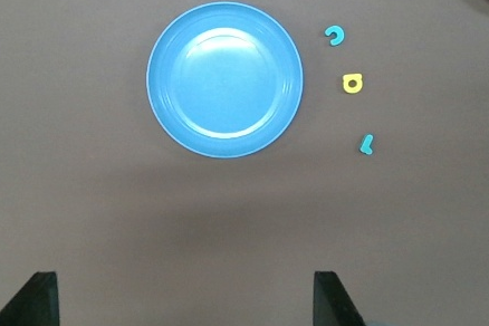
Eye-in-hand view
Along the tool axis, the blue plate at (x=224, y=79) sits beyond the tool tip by 407 mm.
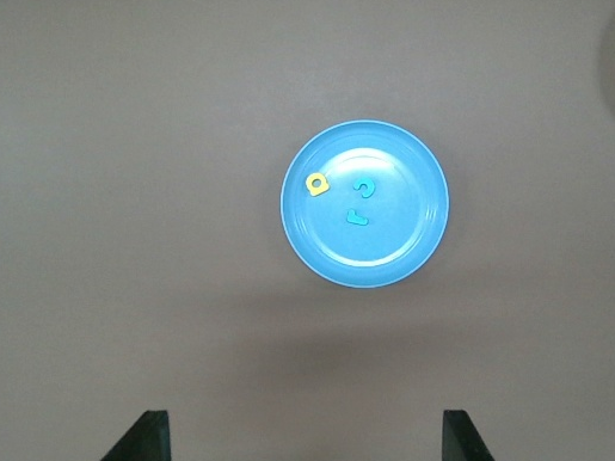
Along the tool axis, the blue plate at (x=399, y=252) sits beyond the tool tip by 406 mm.
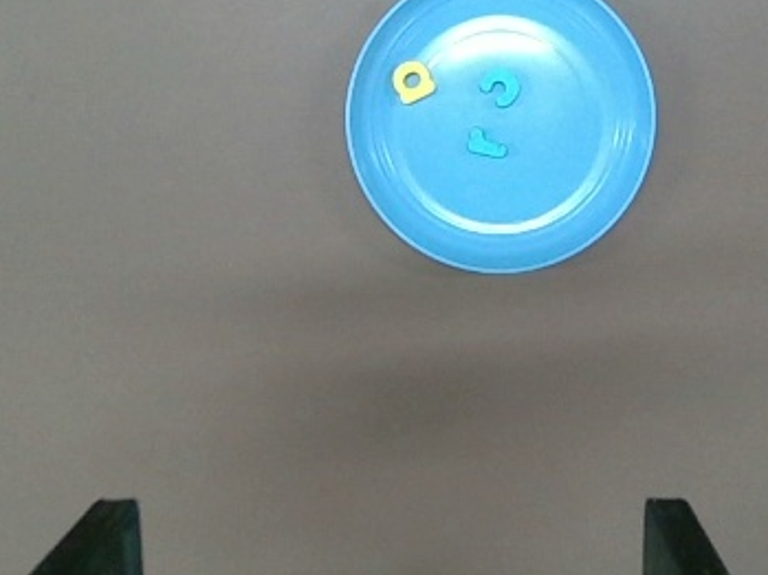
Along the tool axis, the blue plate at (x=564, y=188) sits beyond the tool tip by 406 mm.
